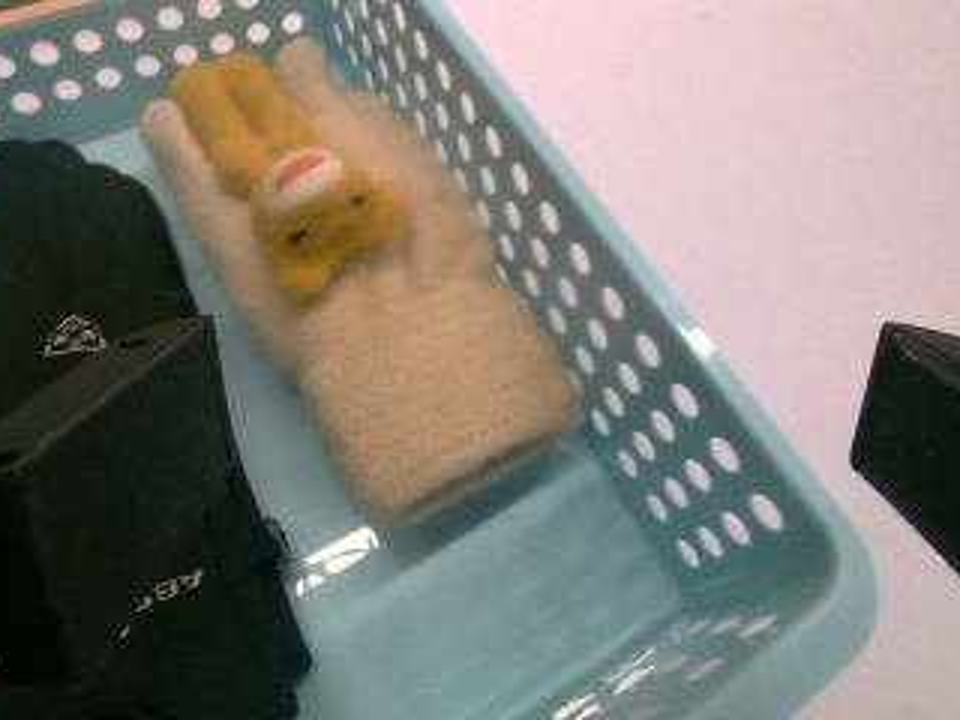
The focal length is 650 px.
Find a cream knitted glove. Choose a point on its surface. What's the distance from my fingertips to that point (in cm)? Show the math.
Where the fingertips would meet: at (560, 397), depth ≈ 11.2 cm
Cream knitted glove: at (391, 322), depth ≈ 18.5 cm
Forward = object depth − fingertip depth = 18.5 − 11.2 = 7.3 cm
Right of the fingertips ≈ -4.1 cm
Down from the fingertips ≈ -1.7 cm
Total distance = √(forward² + right² + down²) = √(7.3² + (-4.1)² + (-1.7)²) = 8.5 cm
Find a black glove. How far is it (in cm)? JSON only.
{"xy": [31, 256], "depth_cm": 19.1}
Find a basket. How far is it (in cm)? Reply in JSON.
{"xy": [703, 436], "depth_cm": 15.2}
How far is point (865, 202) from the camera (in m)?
0.28
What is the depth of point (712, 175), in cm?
27.7
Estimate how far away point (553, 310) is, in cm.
19.4
